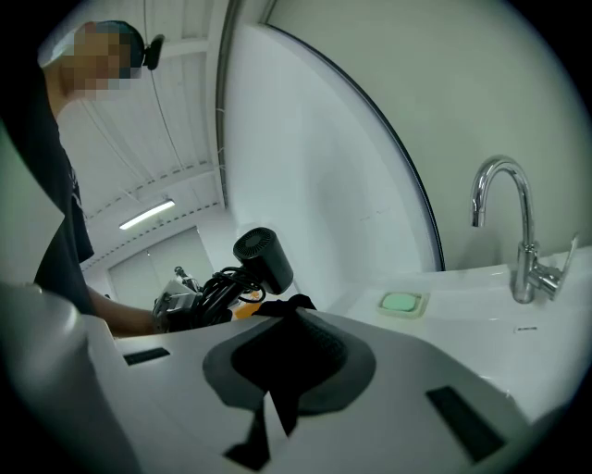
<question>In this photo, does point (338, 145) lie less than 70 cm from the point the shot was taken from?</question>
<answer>yes</answer>
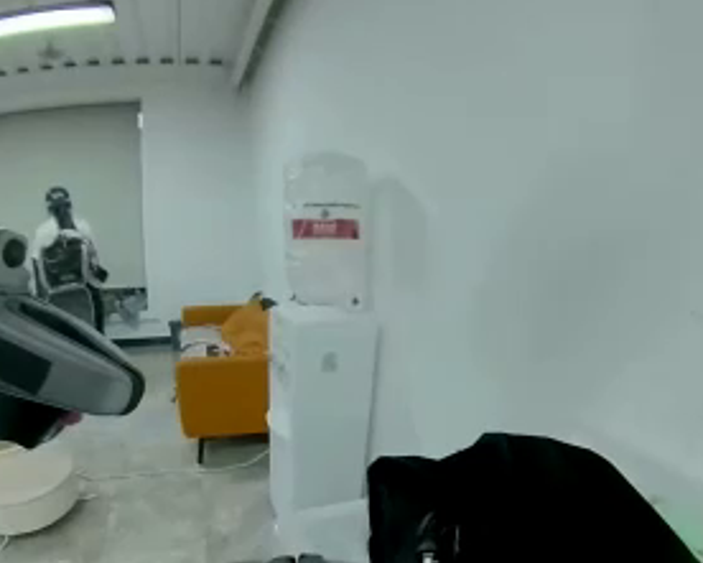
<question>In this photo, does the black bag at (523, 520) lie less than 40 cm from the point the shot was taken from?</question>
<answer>yes</answer>
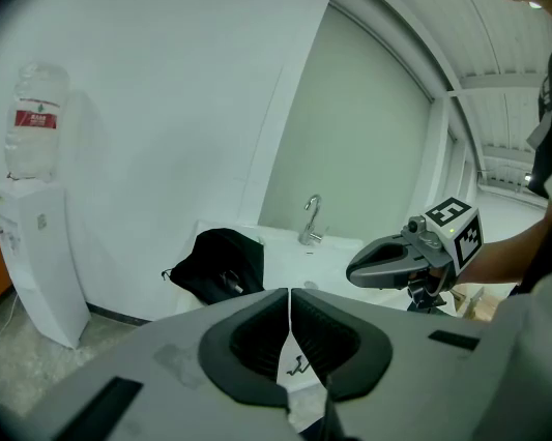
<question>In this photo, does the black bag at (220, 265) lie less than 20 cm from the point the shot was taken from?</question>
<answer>no</answer>
